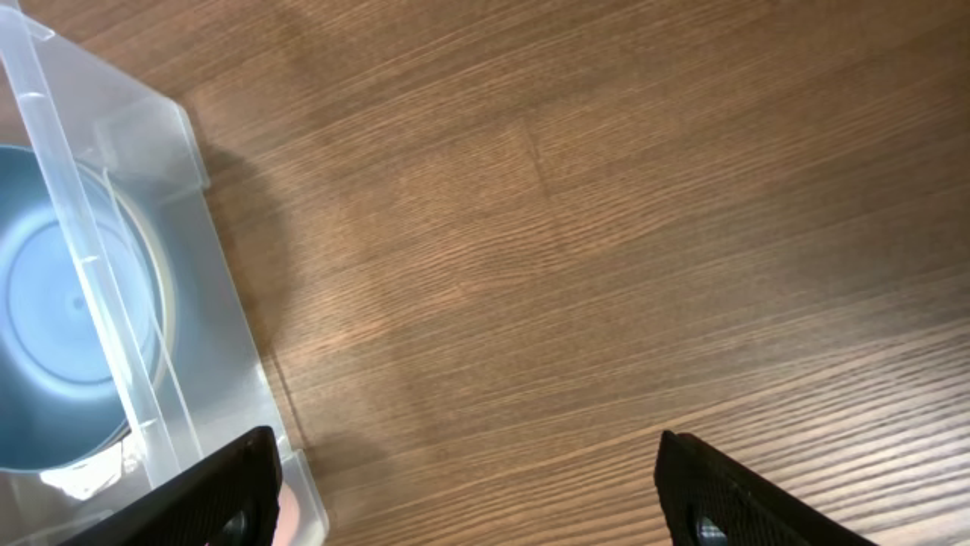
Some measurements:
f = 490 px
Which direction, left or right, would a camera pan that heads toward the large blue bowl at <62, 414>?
Left
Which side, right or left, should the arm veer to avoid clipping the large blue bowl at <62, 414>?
Right
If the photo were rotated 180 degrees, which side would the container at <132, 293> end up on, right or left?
Right
